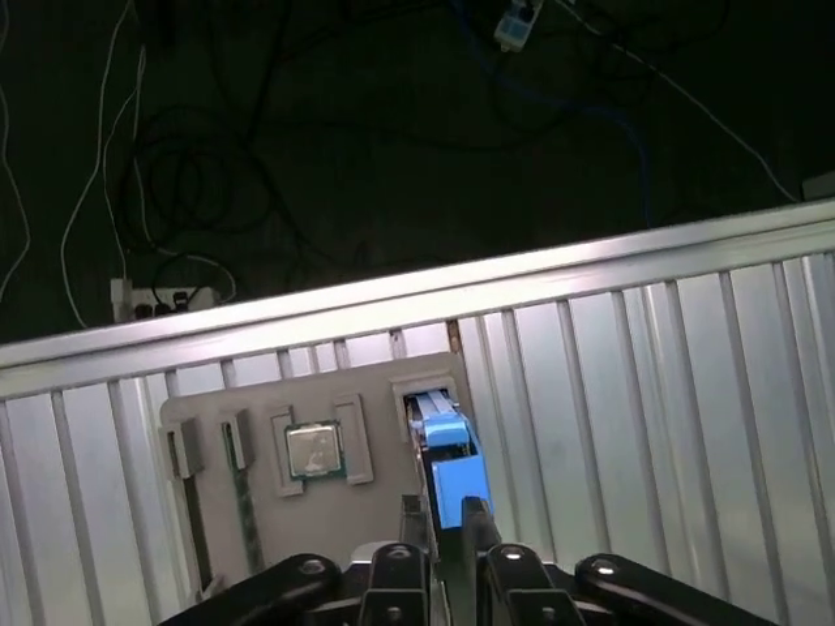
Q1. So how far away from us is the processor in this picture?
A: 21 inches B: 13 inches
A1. B: 13 inches

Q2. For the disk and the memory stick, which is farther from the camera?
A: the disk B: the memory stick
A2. B: the memory stick

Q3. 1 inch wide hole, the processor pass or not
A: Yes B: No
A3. B: No

